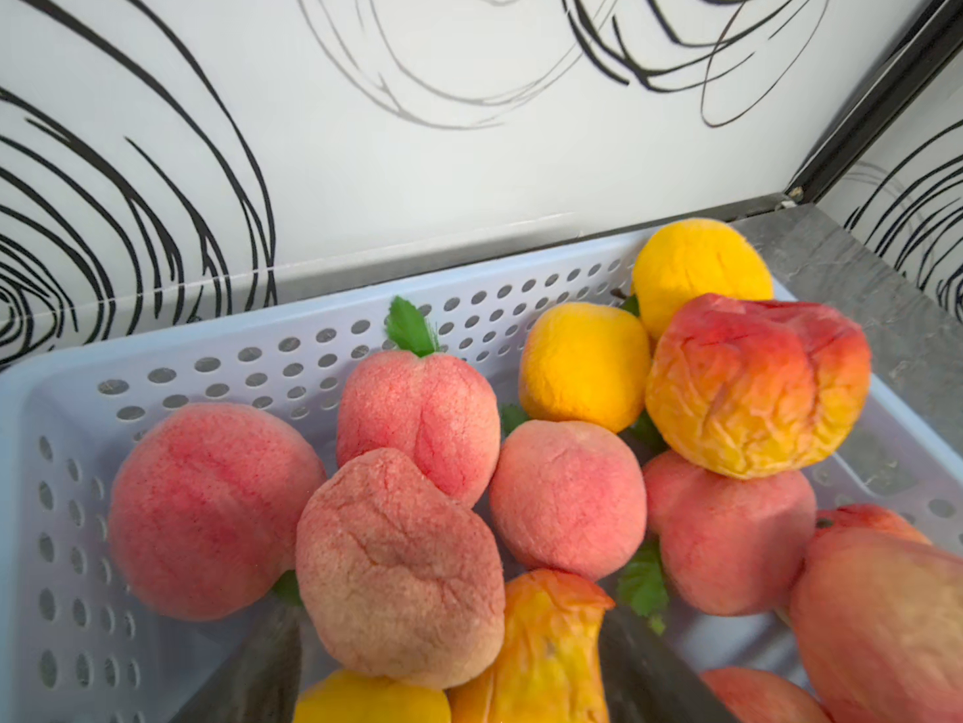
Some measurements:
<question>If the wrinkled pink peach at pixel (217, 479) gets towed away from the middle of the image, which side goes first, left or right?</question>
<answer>Left.</answer>
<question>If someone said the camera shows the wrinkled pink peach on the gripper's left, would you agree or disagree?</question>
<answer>Agree.</answer>
